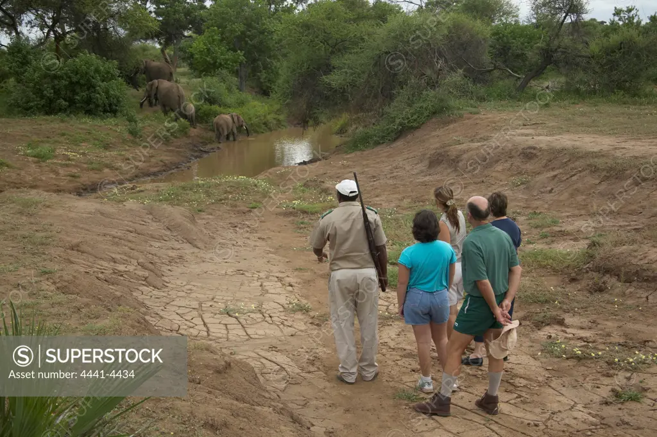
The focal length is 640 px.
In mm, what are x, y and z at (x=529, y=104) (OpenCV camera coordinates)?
(6610, -3765, 21141)

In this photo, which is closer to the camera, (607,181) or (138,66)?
(607,181)

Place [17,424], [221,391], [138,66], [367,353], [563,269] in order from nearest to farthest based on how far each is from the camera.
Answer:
[17,424] → [221,391] → [367,353] → [563,269] → [138,66]

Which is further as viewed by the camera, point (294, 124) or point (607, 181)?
point (294, 124)

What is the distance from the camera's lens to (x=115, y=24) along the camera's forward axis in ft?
96.1

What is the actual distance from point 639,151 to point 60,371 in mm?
11427

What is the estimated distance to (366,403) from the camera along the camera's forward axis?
5.24m

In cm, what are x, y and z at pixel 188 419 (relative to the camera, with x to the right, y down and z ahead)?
(-85, 123, 391)

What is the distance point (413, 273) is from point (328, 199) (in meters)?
10.0

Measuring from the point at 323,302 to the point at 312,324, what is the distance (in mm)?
894

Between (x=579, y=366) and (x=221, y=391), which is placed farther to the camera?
(x=579, y=366)

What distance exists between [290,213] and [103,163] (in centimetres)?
962

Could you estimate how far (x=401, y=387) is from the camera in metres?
5.51

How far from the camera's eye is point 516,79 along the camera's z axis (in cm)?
2525

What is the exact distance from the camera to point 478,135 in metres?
17.2

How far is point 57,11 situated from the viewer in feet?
86.4

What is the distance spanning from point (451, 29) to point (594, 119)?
802cm

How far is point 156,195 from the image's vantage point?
1494 centimetres

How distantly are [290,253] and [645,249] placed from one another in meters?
5.33

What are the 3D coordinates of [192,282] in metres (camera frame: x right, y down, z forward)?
(-1.79, 0.84, 8.46)

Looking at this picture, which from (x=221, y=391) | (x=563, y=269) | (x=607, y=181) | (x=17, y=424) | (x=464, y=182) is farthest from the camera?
(x=464, y=182)

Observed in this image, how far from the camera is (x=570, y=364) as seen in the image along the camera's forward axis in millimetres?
5965

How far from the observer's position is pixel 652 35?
22.1 meters
